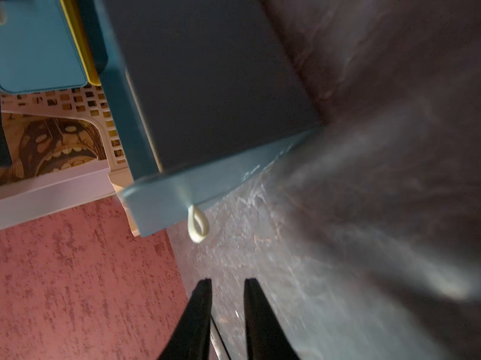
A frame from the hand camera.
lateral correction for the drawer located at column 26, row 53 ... Left
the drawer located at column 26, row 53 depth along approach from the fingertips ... 13.3 centimeters
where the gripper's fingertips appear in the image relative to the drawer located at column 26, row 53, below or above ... Below
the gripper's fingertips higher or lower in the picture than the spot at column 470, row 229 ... Lower
